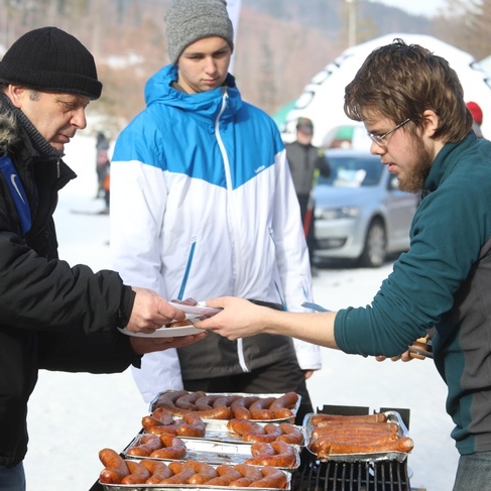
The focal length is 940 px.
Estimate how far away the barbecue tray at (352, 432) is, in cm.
318.4
